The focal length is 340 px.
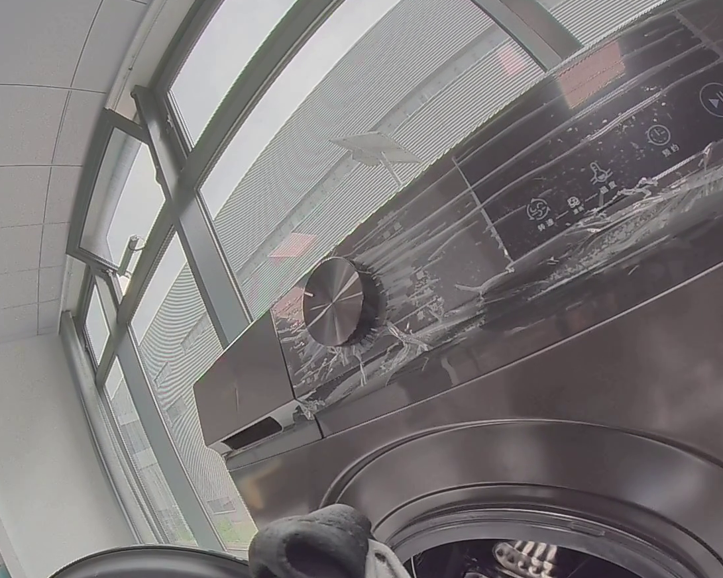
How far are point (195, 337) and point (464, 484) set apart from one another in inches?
73.57

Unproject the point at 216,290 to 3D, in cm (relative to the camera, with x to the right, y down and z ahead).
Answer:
(-62.3, -0.6, 142.4)

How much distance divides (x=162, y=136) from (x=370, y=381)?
2.118 m

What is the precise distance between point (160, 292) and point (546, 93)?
230.9 cm

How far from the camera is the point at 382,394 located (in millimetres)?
222

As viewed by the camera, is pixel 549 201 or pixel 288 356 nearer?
pixel 549 201

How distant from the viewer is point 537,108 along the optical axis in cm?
15.9

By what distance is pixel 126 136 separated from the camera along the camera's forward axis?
1921 millimetres

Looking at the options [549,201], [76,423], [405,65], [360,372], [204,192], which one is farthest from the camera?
[76,423]

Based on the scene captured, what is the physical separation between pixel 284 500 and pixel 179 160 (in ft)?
6.272

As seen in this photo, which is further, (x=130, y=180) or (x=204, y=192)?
(x=130, y=180)

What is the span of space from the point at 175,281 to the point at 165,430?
1112 mm

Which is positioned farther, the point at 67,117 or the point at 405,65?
the point at 67,117

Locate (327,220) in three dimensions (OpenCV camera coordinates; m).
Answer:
(-0.116, -0.241, 1.218)

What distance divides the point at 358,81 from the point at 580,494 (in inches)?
49.32

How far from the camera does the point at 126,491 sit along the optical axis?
101.05 inches

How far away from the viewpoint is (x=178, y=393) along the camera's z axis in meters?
1.989

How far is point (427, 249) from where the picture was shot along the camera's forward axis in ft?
0.650

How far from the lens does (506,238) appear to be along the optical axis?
16.8 centimetres

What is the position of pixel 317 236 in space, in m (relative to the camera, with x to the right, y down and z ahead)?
(-0.155, -0.193, 1.247)

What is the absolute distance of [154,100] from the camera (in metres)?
1.843

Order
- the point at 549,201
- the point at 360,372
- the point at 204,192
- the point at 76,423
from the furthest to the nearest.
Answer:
1. the point at 76,423
2. the point at 204,192
3. the point at 360,372
4. the point at 549,201

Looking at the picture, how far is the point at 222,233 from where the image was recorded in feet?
5.113
